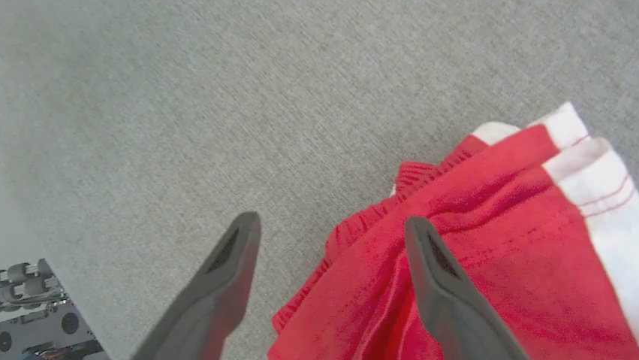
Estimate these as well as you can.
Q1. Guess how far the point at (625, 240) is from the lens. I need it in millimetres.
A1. 123 mm

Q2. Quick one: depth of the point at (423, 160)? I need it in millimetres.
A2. 161 mm

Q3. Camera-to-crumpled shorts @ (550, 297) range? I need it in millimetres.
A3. 131 mm

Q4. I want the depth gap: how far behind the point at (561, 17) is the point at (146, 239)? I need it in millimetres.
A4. 35 mm

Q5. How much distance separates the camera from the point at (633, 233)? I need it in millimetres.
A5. 123 mm

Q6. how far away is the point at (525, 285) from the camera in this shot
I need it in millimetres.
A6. 132 mm

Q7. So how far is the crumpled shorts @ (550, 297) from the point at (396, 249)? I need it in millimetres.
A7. 57 mm

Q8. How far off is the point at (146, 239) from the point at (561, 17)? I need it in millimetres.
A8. 223 mm

